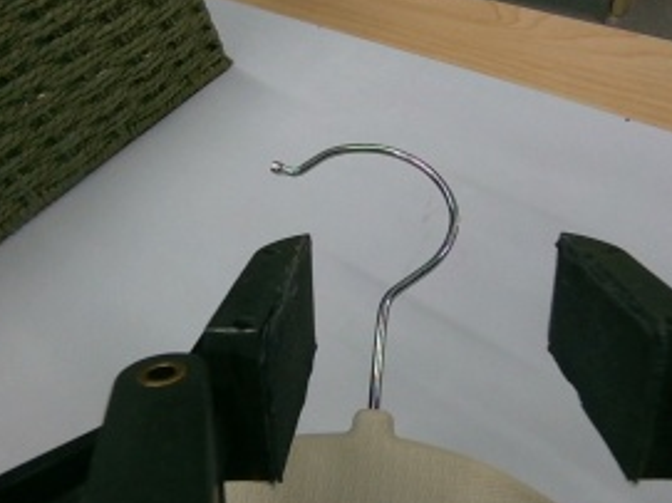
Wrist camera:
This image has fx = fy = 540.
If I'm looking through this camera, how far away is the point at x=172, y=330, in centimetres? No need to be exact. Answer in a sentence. The point at x=172, y=330 is at a depth of 23 centimetres.
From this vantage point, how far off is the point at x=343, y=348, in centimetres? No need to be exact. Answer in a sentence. Along the camera's viewing axis, the point at x=343, y=348 is 20 centimetres out.
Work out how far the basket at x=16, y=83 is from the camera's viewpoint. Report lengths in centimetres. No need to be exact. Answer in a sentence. From where the picture was taken, the basket at x=16, y=83 is about 26 centimetres away.
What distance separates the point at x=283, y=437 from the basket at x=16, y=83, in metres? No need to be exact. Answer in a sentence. The Euclidean distance from the point at x=283, y=437 to the basket at x=16, y=83 measures 0.25 metres.
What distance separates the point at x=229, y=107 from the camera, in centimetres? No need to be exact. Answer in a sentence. The point at x=229, y=107 sits 31 centimetres from the camera.
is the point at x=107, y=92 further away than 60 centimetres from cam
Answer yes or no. no
